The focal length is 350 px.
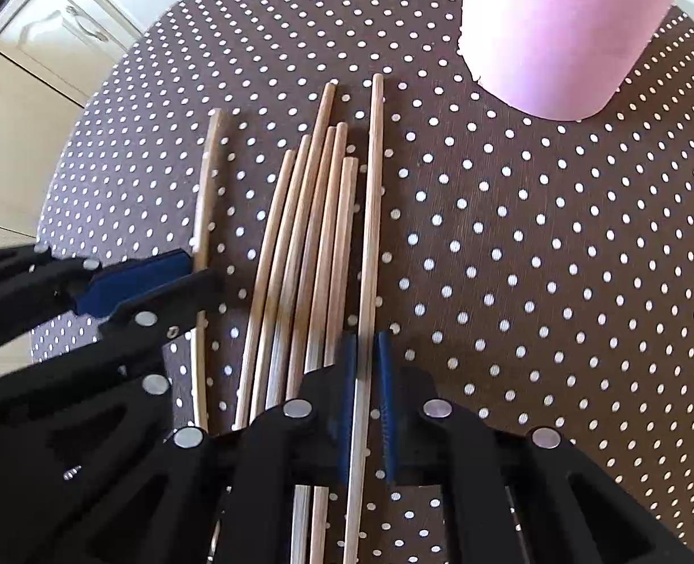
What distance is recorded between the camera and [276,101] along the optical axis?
150mm

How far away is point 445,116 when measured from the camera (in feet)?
0.43

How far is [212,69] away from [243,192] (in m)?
0.09

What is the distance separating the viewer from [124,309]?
0.10 m

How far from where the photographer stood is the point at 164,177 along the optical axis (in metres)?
0.16

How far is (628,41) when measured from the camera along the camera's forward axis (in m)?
0.07

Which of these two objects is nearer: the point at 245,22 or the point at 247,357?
the point at 247,357

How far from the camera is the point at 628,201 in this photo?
0.11 meters

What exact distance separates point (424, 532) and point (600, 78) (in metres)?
0.19

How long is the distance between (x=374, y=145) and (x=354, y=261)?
47 mm

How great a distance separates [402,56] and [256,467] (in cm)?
16.6

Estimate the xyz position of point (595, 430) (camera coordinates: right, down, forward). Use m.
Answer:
(0.098, 0.063, 0.106)

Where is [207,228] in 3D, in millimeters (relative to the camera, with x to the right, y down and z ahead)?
(-65, -23, 152)

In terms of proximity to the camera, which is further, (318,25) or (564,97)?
(318,25)

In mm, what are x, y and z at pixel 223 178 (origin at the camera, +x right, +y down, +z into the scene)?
(-58, -47, 153)

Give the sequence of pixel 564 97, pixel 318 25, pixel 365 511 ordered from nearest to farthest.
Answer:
pixel 564 97 → pixel 365 511 → pixel 318 25

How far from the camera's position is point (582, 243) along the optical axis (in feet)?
0.37

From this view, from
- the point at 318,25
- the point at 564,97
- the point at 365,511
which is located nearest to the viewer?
the point at 564,97

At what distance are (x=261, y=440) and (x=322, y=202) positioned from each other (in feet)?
0.31

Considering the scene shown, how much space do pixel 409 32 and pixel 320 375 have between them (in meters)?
0.16

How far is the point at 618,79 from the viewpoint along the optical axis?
0.287 ft

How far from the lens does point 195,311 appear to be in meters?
0.11
